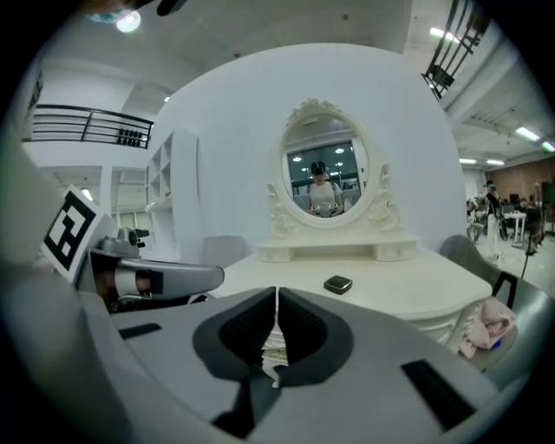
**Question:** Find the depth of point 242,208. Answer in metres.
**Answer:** 0.883 metres from the camera.

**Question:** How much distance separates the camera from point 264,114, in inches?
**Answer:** 29.0 inches or so.

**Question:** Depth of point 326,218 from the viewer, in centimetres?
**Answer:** Around 61.9 centimetres.

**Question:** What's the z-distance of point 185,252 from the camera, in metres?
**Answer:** Estimated at 0.923 metres.

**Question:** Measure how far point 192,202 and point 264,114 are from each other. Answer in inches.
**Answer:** About 35.8 inches apart.

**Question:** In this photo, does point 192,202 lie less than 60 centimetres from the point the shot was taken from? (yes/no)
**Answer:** No.

